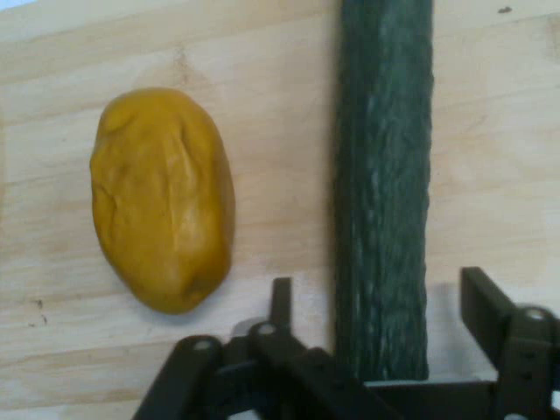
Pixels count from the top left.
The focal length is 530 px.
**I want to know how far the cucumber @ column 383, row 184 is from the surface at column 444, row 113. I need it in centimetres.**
They're about 6.3 cm apart.

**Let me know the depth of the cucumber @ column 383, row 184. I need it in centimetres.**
19.4 cm.

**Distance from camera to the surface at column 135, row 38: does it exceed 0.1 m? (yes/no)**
yes

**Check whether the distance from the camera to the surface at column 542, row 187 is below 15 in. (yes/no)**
yes

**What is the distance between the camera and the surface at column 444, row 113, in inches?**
9.2 in, roughly.

